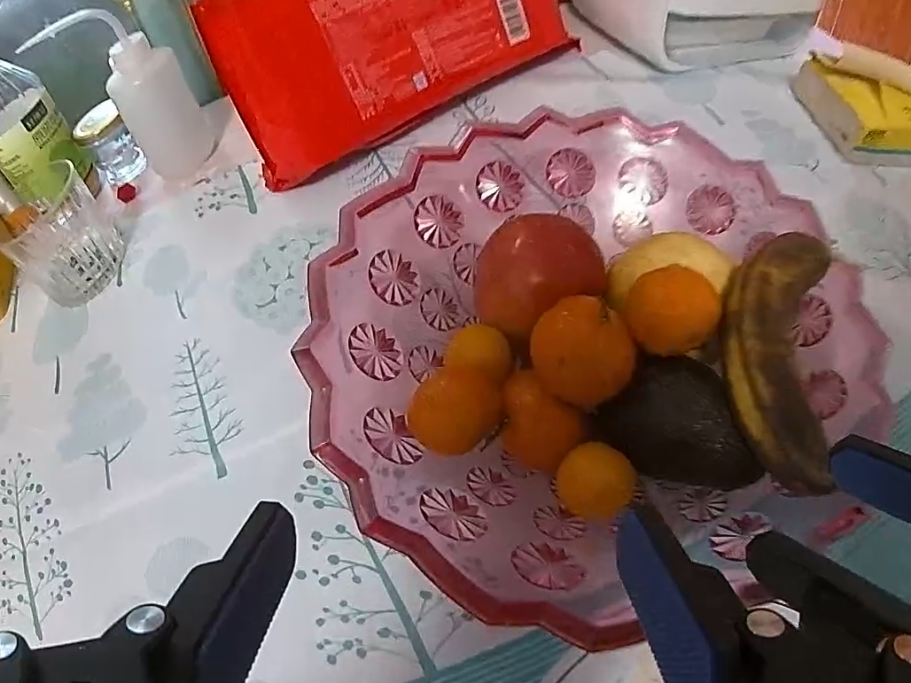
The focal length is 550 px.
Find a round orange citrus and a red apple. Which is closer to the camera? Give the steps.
Round orange citrus: pixel (671, 305), depth: about 20.7 cm
Red apple: pixel (538, 260), depth: about 23.9 cm
Depths: 20.7 < 23.9
Answer: round orange citrus
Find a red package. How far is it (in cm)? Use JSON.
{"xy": [351, 37], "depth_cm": 30.6}
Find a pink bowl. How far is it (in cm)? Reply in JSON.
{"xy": [484, 524], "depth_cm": 21.3}
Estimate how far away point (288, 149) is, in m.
0.336
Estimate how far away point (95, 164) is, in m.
0.389
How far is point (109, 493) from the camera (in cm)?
27.4
